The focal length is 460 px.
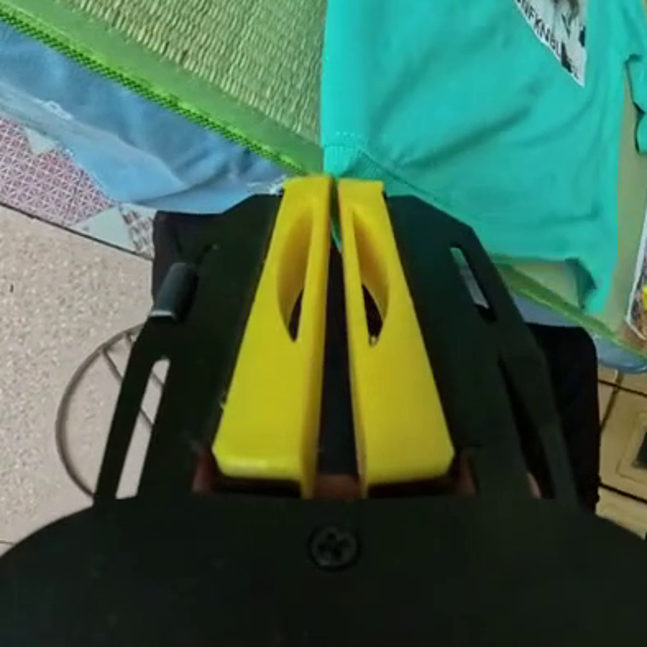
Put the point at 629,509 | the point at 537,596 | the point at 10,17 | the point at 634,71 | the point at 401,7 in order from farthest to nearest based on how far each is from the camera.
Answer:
the point at 629,509
the point at 634,71
the point at 401,7
the point at 10,17
the point at 537,596

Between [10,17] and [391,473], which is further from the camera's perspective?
[10,17]

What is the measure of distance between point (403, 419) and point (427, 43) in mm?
301

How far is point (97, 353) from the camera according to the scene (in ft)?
2.512

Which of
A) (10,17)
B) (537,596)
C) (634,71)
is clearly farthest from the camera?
(634,71)

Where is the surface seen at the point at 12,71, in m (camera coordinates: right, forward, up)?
(-0.152, 0.169, 0.110)

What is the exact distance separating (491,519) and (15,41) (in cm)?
23.2

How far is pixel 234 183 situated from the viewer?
0.899ft

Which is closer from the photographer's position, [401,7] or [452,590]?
[452,590]

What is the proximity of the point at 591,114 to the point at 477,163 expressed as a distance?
0.302m

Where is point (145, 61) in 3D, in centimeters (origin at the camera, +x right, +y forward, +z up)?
(-8.2, 17.5, 11.3)

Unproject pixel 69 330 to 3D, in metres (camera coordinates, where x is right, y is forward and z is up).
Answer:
(-0.423, 0.721, -0.030)

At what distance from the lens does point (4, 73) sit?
0.169 m

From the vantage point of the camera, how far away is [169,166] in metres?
0.253

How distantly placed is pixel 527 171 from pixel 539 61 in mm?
120

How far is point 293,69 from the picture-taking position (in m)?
0.223

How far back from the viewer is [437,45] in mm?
288

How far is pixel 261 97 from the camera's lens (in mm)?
216

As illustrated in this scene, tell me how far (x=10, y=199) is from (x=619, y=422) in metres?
2.002

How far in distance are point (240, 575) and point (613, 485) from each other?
2.012 meters

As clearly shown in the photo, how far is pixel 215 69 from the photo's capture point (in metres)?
0.197

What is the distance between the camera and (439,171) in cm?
32.3

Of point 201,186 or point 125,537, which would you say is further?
point 201,186
